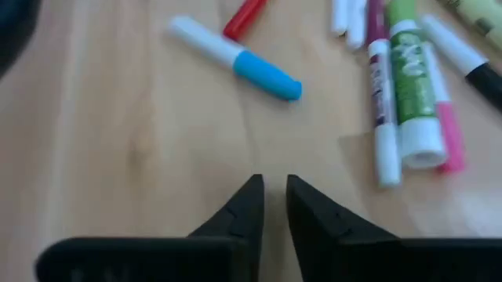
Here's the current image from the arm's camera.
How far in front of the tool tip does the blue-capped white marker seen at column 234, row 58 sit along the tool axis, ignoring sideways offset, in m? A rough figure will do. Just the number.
0.04
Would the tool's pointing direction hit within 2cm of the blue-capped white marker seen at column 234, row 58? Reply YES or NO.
NO.
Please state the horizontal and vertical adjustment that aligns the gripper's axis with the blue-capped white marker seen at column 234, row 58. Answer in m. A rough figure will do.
left by 0.02, up by 0.05
